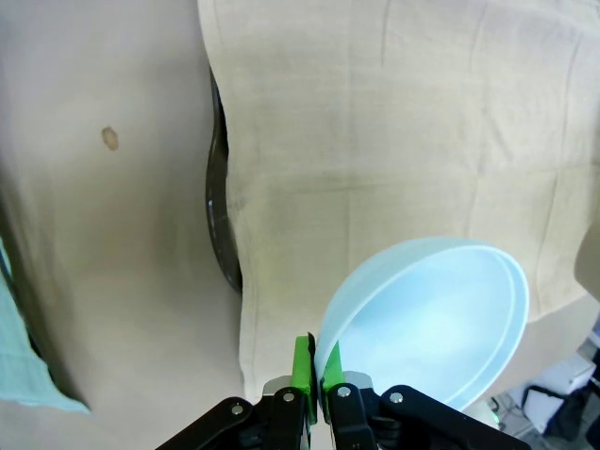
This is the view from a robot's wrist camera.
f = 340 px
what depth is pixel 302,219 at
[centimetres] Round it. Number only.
23
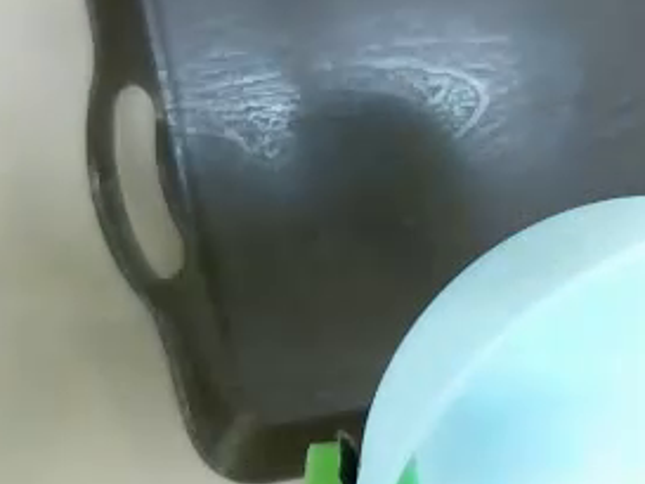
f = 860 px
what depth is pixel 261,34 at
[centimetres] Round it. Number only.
36
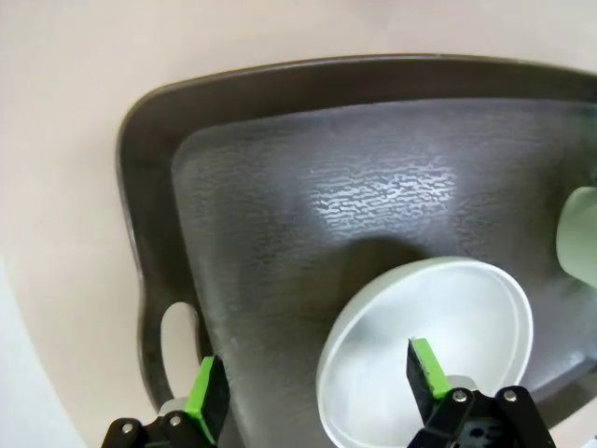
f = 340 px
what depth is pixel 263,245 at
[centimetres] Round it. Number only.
17
